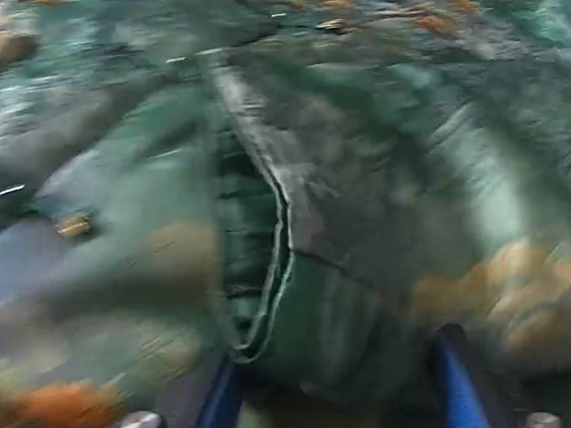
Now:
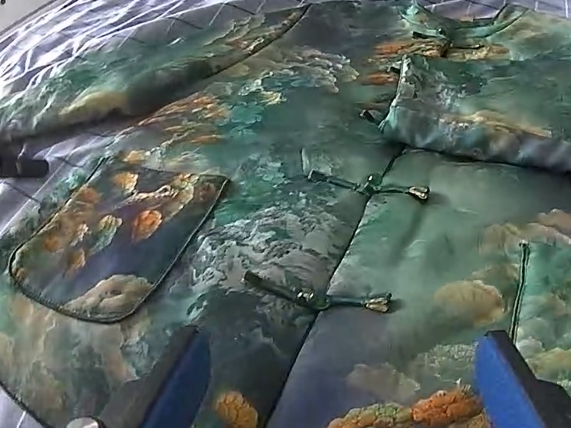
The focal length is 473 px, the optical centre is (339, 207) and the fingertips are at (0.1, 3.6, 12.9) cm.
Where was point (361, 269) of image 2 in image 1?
[85, 172]
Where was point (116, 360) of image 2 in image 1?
out of view
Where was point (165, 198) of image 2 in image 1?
out of view
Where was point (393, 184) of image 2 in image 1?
[205, 73]
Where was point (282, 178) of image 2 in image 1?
[86, 45]
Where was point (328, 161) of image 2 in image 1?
[144, 34]
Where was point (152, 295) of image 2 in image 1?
out of view
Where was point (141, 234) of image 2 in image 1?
out of view
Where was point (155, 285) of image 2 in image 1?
out of view
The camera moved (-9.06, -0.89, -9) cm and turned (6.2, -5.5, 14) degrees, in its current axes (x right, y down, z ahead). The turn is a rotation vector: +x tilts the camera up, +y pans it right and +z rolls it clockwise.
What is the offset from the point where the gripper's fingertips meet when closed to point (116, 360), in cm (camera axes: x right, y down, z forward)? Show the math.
Match in image 1: out of view, so can't triangulate
Depth: about 23.7 cm
Right of the camera: about -12.7 cm
Down from the camera: about 8.7 cm
From the fingertips = (right, down, depth) - fingertips = (-12.7, 8.7, 23.7) - (0.1, 3.6, 12.9) = (-12.8, 5.1, 10.8) cm
Between the fingers? no
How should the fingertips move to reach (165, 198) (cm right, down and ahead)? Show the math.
Match in image 1: out of view, so can't triangulate
Depth: about 33.1 cm
Right of the camera: about -12.7 cm
Down from the camera: about -0.6 cm
From the fingertips = (right, down, depth) - fingertips = (-12.7, -0.6, 33.1) - (0.1, 3.6, 12.9) = (-12.8, -4.2, 20.2) cm
Between the fingers? no
